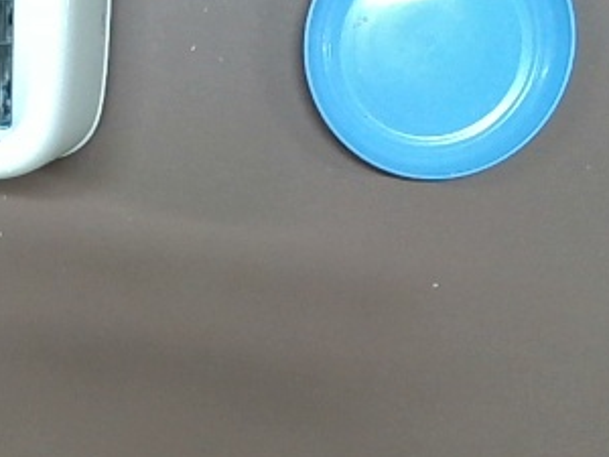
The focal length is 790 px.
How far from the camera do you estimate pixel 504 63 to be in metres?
0.612

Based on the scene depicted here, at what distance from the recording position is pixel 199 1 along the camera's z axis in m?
0.587

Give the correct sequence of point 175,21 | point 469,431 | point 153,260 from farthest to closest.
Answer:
point 469,431 > point 153,260 > point 175,21

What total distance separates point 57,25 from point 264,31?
202 millimetres

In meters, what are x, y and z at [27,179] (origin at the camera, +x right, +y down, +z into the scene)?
(-0.220, -0.038, 0.601)

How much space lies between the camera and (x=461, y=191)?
641 mm

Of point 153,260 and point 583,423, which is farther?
point 583,423

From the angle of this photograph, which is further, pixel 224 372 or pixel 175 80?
pixel 224 372

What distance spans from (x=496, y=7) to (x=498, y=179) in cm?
13.2

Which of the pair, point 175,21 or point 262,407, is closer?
point 175,21

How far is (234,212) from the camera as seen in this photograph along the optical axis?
0.625 m

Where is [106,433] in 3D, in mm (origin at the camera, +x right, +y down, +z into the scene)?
(-168, 174, 655)

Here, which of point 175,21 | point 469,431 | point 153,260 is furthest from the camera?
point 469,431

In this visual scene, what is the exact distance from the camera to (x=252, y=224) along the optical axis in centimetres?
62.8

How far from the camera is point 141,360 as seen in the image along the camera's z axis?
643 mm

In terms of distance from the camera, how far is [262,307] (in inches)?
25.36

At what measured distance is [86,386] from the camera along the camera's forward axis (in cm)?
64.4

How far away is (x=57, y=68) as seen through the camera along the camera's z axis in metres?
0.437

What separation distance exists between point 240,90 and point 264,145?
0.047 metres

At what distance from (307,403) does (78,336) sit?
198 mm

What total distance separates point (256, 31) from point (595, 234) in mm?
312

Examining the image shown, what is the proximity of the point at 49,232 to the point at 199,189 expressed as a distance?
12.6cm

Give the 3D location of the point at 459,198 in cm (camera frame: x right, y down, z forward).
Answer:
(11.9, -2.4, 64.1)
